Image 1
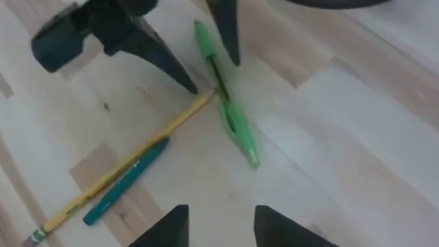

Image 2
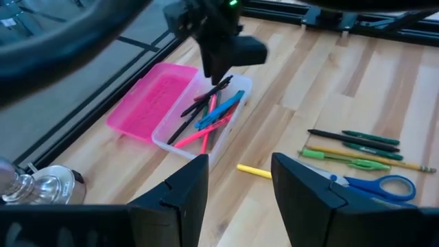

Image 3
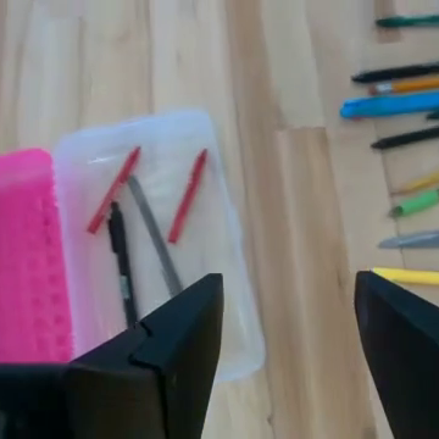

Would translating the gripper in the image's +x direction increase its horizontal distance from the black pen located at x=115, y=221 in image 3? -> yes
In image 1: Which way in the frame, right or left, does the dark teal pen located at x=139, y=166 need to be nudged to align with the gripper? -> right
